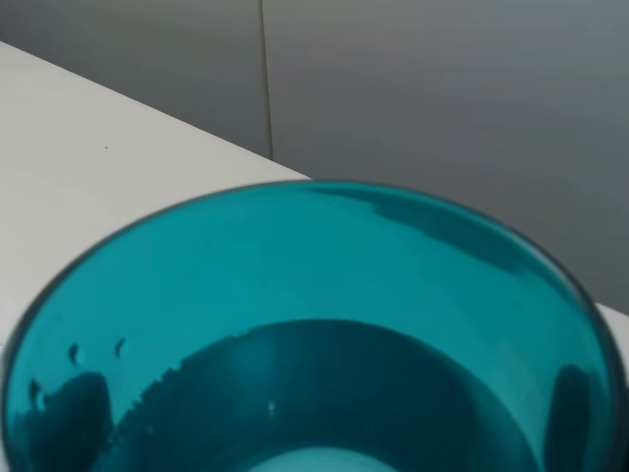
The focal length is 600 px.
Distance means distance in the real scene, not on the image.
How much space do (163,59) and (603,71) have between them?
1.096ft

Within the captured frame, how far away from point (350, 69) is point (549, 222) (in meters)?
0.157

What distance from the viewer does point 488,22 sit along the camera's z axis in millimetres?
322

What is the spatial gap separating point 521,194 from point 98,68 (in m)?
0.395

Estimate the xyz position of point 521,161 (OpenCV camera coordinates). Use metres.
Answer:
(0.120, -0.044, 0.354)

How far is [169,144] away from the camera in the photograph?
1.105 ft

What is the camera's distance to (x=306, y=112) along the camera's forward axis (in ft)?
1.409

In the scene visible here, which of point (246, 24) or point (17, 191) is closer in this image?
point (17, 191)

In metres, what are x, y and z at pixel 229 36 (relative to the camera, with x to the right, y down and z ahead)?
(-0.063, -0.144, 0.434)

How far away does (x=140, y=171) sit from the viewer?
0.314 meters

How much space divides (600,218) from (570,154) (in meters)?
0.042

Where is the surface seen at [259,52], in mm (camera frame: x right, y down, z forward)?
(-40, -131, 426)

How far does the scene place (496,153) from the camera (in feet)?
1.181

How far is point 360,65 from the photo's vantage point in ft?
1.254

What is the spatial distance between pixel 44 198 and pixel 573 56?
274 mm

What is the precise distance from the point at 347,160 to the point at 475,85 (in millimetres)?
115

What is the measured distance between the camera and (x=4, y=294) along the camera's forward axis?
243mm

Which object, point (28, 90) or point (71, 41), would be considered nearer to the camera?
point (28, 90)

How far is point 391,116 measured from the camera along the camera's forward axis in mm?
389

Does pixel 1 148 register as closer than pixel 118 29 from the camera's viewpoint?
Yes

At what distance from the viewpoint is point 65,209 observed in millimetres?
288
